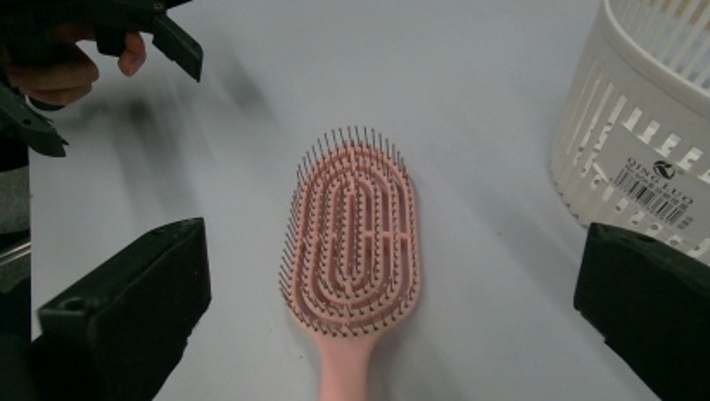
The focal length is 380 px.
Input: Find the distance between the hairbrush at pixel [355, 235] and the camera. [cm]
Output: 20.8 cm
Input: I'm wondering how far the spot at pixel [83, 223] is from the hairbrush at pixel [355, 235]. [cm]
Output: 19.0 cm
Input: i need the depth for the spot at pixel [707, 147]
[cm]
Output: 12.7 cm
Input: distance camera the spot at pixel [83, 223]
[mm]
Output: 253 mm
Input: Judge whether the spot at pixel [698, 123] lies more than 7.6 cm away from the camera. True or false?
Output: true
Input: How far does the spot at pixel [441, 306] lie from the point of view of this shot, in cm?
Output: 19.1 cm
